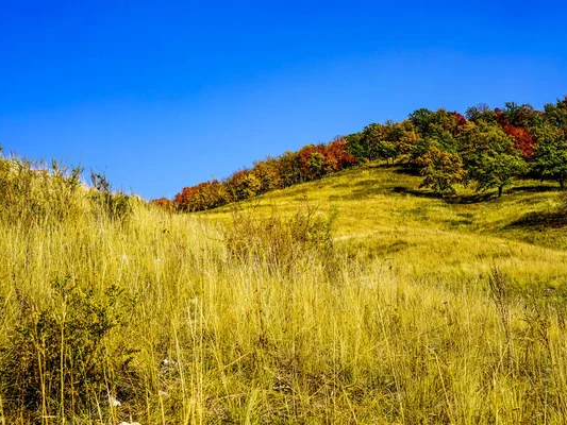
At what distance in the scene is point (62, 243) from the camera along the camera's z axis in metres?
4.45

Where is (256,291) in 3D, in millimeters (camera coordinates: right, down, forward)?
(-238, 711, 3832)

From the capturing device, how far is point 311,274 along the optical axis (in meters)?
4.93

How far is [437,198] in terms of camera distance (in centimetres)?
5975

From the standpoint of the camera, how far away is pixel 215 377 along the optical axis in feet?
8.32

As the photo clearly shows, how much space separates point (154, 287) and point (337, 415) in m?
2.28

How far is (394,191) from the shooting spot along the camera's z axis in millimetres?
66465

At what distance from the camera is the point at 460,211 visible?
5037 centimetres

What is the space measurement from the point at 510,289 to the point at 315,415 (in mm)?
15687

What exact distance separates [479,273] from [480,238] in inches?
567

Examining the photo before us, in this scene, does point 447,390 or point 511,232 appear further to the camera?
point 511,232

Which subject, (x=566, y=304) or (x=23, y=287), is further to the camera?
(x=566, y=304)

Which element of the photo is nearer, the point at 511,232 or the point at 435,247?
the point at 435,247

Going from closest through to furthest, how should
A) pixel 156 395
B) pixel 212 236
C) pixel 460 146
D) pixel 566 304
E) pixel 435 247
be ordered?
pixel 156 395 → pixel 212 236 → pixel 566 304 → pixel 435 247 → pixel 460 146

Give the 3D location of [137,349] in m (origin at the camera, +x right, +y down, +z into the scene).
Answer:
(-0.87, 0.82, 2.55)

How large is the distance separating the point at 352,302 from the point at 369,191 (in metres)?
67.2

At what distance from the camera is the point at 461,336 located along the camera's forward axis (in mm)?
3605

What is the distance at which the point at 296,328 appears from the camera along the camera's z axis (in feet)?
10.6

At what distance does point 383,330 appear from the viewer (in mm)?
3225

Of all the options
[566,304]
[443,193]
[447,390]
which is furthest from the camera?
[443,193]

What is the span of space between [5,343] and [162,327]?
37.4 inches

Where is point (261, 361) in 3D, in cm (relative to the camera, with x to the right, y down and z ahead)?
(-14, 96, 274)

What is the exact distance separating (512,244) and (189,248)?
88.2 feet
